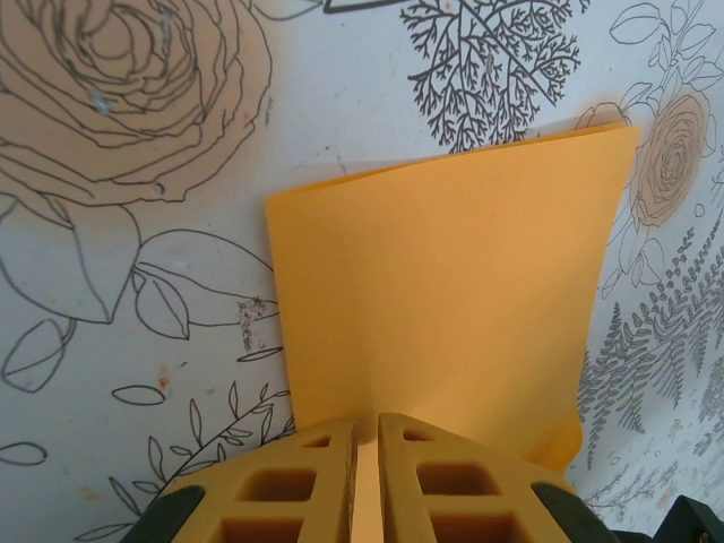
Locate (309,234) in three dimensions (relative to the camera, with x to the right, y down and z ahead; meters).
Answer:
(-0.008, -0.006, 0.072)

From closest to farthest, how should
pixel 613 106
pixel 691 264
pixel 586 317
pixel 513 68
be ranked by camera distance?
pixel 513 68, pixel 613 106, pixel 586 317, pixel 691 264

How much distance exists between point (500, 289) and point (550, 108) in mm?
41

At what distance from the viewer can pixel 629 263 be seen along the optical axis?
138mm

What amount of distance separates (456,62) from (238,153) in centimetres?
4.3

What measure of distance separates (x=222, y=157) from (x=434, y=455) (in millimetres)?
56

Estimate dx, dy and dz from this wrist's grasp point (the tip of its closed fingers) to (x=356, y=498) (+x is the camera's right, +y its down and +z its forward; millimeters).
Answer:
(-2, 17, 9)

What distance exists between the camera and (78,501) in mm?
66

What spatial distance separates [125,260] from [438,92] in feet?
0.19

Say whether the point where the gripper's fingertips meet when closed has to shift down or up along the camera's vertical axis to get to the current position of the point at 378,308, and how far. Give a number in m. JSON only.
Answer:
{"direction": "up", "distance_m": 0.028}

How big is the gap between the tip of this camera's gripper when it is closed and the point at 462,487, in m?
0.03

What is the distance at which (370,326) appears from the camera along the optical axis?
0.282 feet

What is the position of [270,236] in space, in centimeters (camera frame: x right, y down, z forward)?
(-1.3, -0.5, 6.9)

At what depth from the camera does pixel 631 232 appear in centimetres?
13.3

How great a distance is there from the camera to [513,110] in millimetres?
89

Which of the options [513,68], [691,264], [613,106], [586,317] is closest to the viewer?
[513,68]

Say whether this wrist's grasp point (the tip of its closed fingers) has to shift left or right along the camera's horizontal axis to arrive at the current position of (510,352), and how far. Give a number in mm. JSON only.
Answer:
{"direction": "right", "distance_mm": 38}

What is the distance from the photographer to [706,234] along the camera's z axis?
0.541ft

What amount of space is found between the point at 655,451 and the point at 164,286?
0.820 feet

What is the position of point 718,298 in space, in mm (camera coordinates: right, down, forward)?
(162, 12, 197)

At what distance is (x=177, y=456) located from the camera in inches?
2.86

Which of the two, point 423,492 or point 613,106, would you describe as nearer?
point 423,492

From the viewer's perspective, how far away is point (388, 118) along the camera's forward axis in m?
0.07

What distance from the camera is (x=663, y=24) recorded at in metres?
0.11

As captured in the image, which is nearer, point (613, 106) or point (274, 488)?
point (274, 488)

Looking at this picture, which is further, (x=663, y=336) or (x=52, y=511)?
(x=663, y=336)
